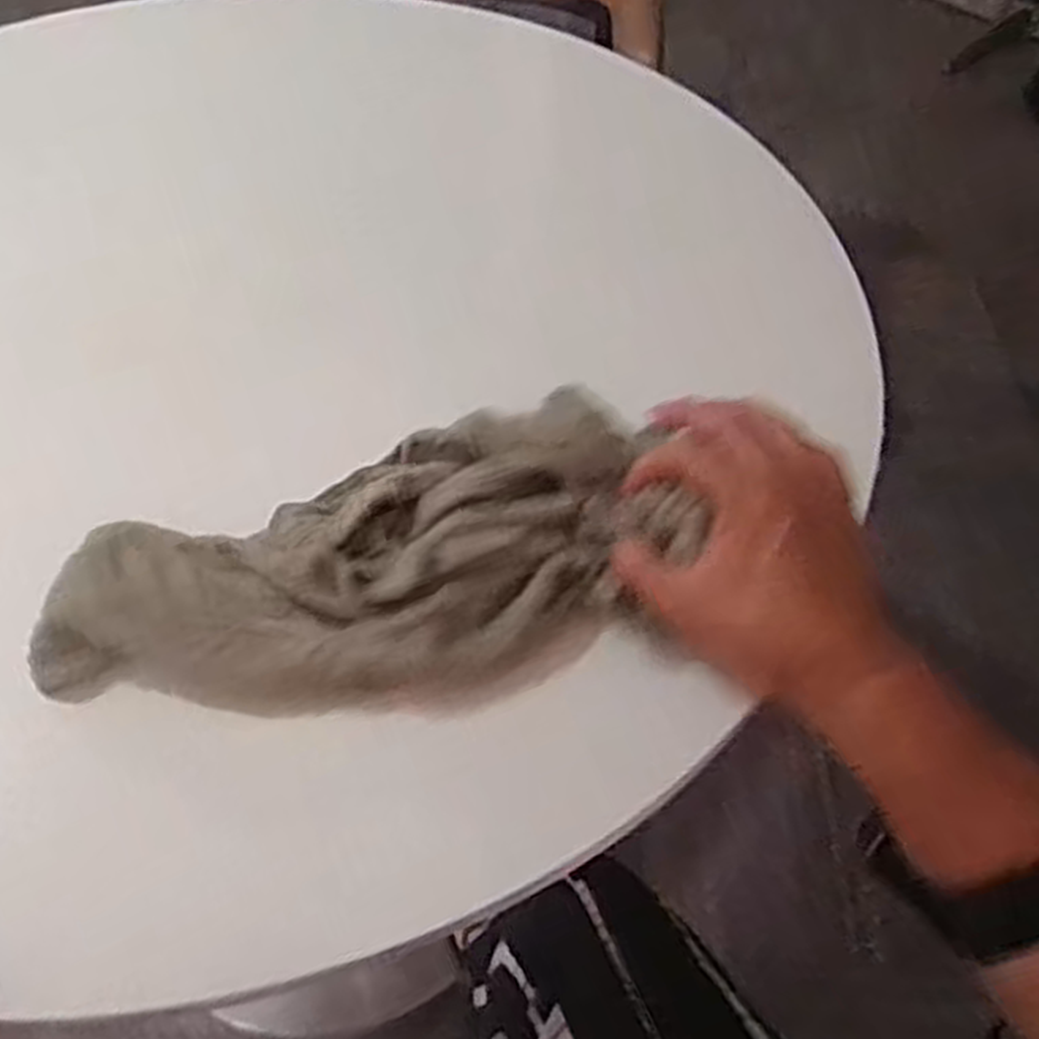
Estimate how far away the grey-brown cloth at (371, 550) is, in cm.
45.3
